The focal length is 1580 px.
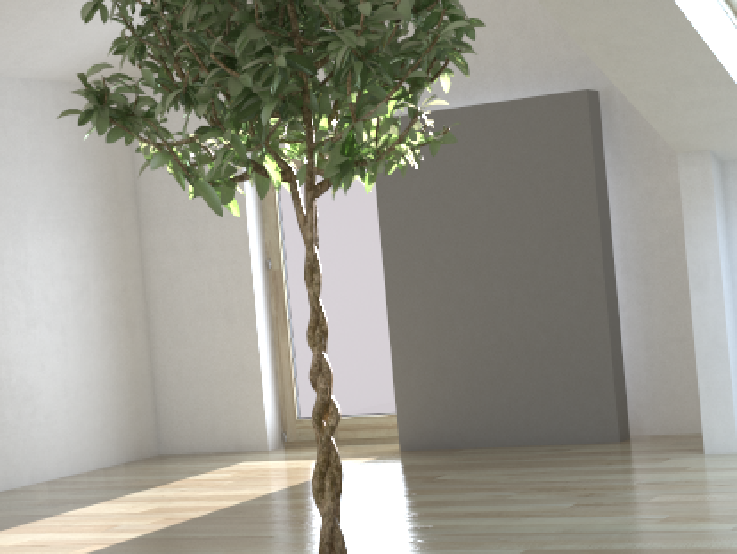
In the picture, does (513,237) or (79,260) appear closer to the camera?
(513,237)

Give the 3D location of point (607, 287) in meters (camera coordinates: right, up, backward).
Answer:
(1.52, -0.07, -9.92)

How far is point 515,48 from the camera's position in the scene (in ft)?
34.4

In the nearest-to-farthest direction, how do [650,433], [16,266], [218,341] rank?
[650,433] < [16,266] < [218,341]

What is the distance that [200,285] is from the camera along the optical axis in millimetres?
11898

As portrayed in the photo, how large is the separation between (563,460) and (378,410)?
94.4 inches

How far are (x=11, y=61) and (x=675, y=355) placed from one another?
483 centimetres

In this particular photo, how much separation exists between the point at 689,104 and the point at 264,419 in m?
4.63

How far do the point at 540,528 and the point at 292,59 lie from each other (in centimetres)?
457

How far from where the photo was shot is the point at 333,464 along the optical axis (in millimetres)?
3054

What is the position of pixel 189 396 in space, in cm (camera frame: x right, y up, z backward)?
(-131, -89, -1199)

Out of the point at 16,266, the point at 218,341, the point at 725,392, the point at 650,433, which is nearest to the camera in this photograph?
the point at 725,392

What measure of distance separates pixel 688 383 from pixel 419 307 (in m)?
1.87

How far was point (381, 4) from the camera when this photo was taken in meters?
2.73

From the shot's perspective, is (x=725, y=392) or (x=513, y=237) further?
(x=513, y=237)

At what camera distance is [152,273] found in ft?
39.8

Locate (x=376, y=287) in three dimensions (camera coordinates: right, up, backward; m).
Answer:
(0.07, -0.08, -11.36)

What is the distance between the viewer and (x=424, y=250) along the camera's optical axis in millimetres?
10539

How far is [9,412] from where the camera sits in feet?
35.7

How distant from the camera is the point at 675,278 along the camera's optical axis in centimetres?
996

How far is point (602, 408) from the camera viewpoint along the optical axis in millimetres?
9925

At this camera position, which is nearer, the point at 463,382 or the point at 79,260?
the point at 463,382

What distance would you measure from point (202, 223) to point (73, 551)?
4.44 m
